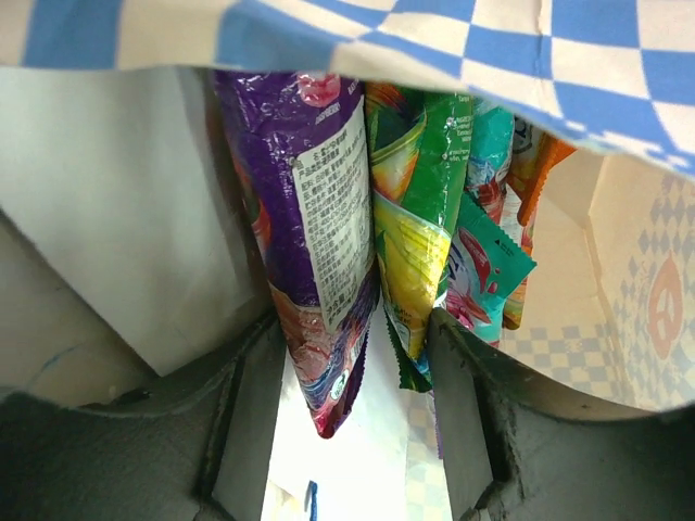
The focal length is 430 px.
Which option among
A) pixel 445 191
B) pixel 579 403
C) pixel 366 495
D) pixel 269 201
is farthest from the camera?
pixel 366 495

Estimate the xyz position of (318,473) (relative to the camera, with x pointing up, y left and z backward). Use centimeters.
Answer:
(-9.6, 1.6, -19.1)

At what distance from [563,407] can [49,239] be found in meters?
0.088

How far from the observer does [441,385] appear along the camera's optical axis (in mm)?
117

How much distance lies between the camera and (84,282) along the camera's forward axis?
79 millimetres

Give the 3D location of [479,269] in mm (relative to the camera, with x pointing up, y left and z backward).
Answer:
(-4, -64, -214)

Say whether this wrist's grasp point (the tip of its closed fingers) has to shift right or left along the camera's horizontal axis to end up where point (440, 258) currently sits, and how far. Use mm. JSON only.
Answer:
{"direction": "right", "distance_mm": 26}

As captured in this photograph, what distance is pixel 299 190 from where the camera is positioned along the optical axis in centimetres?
9.7

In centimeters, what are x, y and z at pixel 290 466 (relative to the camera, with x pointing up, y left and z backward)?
(-8.1, 2.5, -16.7)

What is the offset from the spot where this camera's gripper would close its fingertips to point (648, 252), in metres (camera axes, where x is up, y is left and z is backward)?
(0.024, -0.169, -0.092)

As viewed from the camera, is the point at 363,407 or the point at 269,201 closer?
the point at 269,201

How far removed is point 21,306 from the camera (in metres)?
0.069

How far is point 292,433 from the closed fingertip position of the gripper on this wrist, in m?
0.057

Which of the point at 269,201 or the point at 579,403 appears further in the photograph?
the point at 269,201

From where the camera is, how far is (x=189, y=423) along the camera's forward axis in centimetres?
6.4

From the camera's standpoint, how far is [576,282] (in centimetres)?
34.7

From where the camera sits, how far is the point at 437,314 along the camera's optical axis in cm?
13.3

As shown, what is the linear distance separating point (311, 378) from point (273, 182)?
66 mm

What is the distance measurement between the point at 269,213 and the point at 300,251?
0.013m

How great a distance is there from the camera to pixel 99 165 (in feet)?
0.264

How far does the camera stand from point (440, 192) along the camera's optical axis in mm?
121

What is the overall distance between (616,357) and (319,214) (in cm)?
29.0

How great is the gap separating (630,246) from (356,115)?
250 millimetres

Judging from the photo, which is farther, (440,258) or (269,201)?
(440,258)

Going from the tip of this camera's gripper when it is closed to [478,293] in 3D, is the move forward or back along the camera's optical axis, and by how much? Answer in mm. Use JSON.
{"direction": "forward", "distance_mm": 70}

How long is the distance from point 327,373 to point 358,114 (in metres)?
0.078

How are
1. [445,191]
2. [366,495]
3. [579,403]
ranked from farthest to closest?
[366,495] → [445,191] → [579,403]
